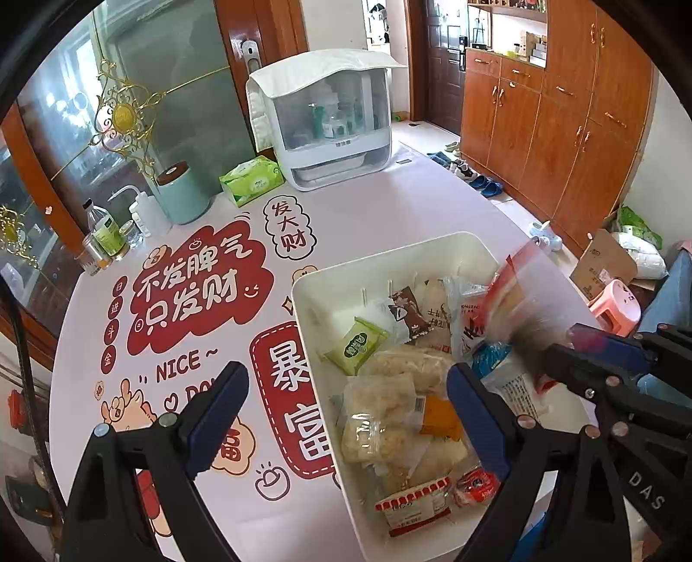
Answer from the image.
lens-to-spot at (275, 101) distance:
0.37 m
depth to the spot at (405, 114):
2.65 m
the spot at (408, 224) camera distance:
0.46 m
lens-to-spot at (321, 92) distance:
0.40 m
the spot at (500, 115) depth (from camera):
1.29 m
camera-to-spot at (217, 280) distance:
0.43 m
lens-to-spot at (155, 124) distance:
0.43 m
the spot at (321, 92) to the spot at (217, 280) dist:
0.40 m
